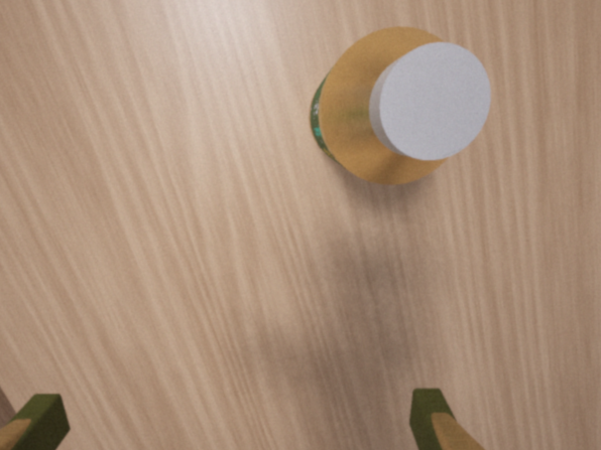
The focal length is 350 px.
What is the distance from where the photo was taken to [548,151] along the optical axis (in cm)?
21.5

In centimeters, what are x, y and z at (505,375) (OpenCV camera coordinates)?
(15.2, 11.2, 25.9)

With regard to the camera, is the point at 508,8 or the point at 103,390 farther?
the point at 103,390

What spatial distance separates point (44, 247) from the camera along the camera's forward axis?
0.221 meters

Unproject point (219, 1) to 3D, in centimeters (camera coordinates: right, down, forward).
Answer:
(-4.4, -12.0, 18.8)

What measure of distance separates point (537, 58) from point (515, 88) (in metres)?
0.019

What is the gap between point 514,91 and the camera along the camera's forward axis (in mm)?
205

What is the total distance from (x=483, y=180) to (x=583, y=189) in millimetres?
66

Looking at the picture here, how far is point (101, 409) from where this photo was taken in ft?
0.839

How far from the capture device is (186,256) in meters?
0.226

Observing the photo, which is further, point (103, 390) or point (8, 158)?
point (103, 390)

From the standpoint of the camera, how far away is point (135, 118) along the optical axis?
0.202 meters

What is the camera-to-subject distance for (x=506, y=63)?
20.1 cm

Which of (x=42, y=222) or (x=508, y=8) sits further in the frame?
(x=42, y=222)

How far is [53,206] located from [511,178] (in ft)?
0.935

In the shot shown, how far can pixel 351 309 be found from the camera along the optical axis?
0.240 m

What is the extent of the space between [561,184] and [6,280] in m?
0.361
